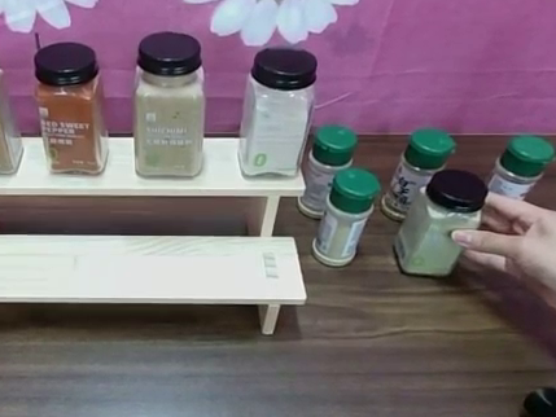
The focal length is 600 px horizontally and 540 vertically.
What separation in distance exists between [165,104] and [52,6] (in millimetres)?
228

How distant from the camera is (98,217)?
1.804 feet

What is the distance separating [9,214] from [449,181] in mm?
390

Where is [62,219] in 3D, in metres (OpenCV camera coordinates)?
(-0.205, 0.013, 0.549)

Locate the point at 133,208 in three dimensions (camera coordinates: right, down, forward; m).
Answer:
(-0.135, 0.001, 0.547)

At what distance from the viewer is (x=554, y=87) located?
708 mm

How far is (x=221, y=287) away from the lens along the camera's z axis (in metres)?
0.456

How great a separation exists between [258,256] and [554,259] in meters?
0.207

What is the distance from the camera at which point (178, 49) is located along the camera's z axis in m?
0.386

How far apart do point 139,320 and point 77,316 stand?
1.99 inches

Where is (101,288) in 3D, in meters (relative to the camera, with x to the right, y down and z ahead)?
(-0.133, 0.069, 0.441)

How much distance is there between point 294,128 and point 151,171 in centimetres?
11.0

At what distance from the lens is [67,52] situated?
0.377 metres

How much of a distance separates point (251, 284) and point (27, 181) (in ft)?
0.631

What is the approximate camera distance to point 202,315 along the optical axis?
0.497 meters

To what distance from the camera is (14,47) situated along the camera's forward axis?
0.550m

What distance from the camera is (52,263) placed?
0.446 m

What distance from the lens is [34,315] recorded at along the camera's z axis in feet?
1.533
